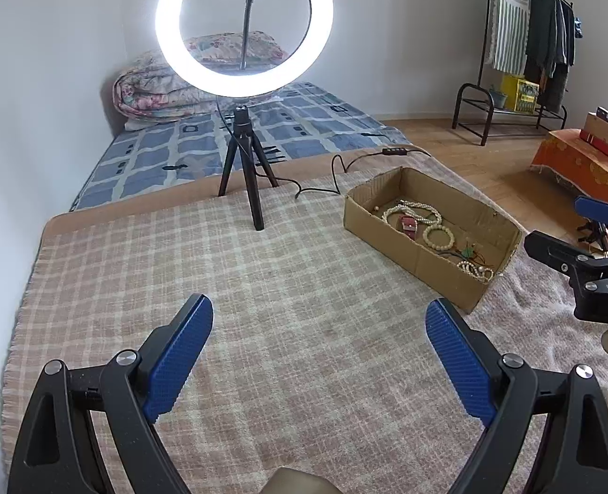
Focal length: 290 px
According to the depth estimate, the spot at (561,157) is one hundred eleven centimetres from the camera.
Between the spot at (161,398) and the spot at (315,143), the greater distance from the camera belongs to the spot at (315,143).
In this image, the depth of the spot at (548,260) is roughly thirteen centimetres.
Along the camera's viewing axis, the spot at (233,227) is forty-nine centimetres out.
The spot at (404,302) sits thirty-six centimetres from the camera.
